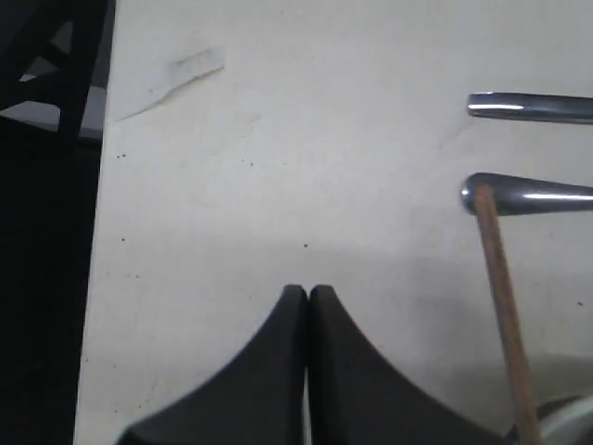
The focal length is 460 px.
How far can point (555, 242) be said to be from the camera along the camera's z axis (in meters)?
0.21

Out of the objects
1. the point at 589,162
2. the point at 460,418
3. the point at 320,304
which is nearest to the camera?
the point at 460,418

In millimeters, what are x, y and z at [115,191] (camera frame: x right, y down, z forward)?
(-87, -6, 222)

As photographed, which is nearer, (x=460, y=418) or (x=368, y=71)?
(x=460, y=418)

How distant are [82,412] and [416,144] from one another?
0.663 ft

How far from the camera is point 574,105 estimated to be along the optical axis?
20.8 centimetres

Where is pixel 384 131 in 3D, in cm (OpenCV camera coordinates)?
(4.1, -3.5, 21.4)

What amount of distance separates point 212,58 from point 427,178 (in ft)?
0.38

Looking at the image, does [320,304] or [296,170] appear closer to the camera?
[320,304]

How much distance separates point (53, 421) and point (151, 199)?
4.62 inches

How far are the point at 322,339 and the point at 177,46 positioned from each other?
0.592ft

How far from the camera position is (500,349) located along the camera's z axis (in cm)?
20.6

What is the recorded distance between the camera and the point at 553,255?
206mm

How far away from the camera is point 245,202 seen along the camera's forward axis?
218mm

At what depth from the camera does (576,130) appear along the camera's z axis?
0.686 feet

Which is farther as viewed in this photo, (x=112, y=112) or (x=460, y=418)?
(x=112, y=112)

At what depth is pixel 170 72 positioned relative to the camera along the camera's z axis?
222 mm

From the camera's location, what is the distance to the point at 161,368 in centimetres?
21.7

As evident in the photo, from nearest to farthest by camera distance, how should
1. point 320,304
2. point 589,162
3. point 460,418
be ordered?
point 460,418
point 320,304
point 589,162

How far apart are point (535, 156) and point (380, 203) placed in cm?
7.3

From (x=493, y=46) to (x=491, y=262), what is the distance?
0.327 ft

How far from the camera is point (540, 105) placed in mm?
209

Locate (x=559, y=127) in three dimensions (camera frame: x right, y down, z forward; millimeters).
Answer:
(120, -35, 210)
